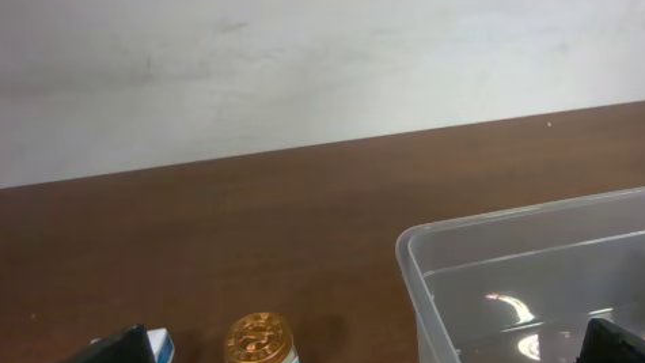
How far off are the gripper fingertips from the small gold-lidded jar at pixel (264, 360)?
6.8 inches

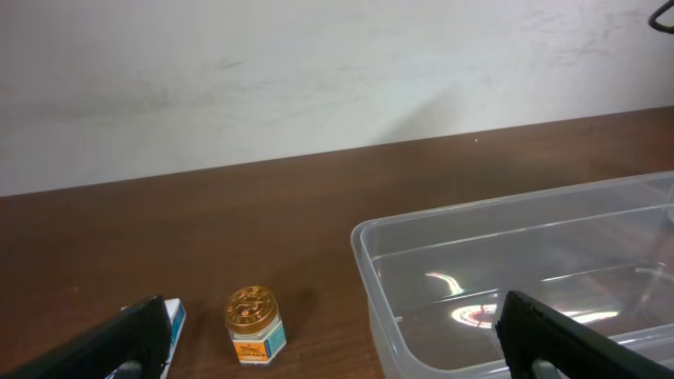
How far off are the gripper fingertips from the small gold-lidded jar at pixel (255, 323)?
6.8 inches

